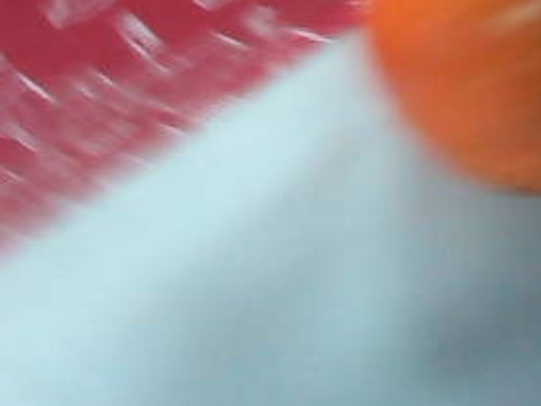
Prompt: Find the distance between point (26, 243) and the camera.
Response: About 9.9 inches.

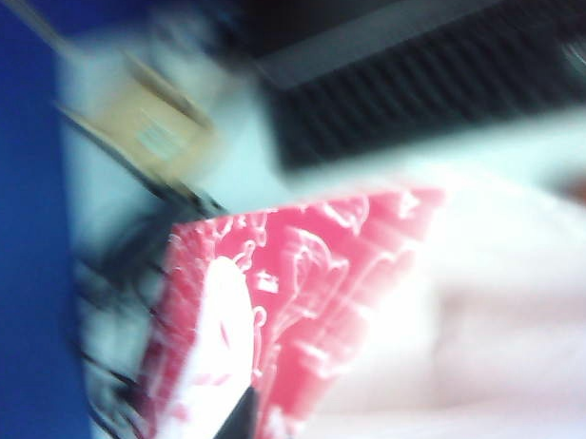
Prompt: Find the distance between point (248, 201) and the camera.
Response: About 17.8 inches.

